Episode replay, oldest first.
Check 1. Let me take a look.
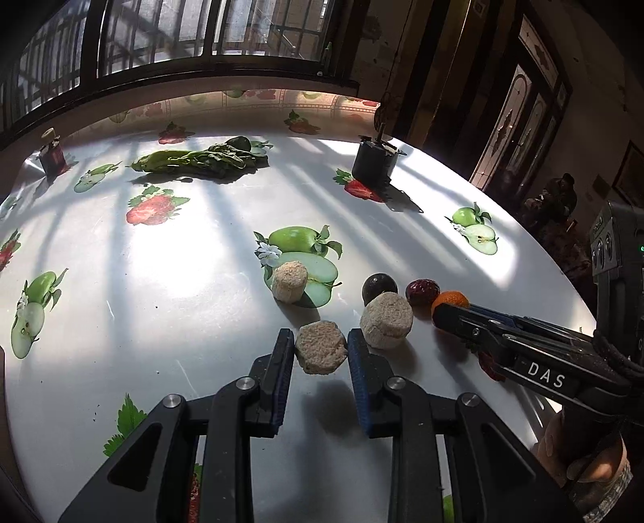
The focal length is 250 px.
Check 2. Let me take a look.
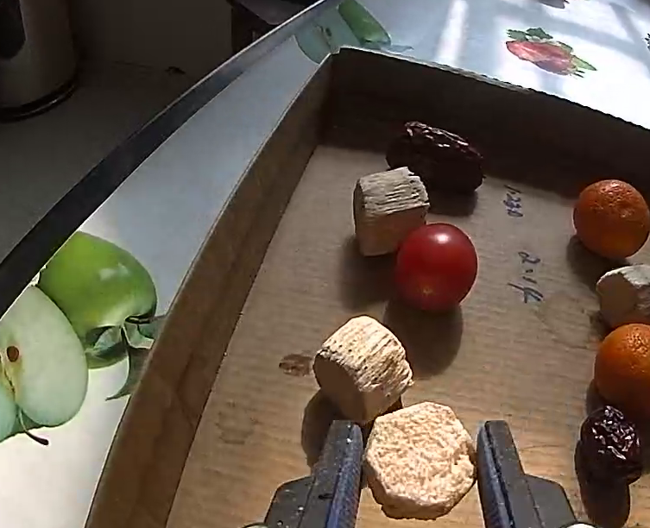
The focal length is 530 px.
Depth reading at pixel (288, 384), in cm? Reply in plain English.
Pixel (288, 384) sits about 17.0 centimeters away.
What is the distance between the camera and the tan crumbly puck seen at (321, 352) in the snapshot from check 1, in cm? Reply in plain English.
Approximately 11.1 centimeters.
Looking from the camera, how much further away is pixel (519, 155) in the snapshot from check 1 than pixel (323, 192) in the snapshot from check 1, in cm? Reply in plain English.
Pixel (519, 155) in the snapshot from check 1 sits 180.4 centimeters further back.
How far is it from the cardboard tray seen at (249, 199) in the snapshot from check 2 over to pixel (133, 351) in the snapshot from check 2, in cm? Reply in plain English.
Around 6.7 centimeters, point to point.
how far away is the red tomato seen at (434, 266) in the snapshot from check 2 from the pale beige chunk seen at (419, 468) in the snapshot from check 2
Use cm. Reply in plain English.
Estimated: 7.9 centimeters.
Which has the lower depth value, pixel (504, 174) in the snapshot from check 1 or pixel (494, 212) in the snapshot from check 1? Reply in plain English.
Looks like pixel (494, 212) in the snapshot from check 1.
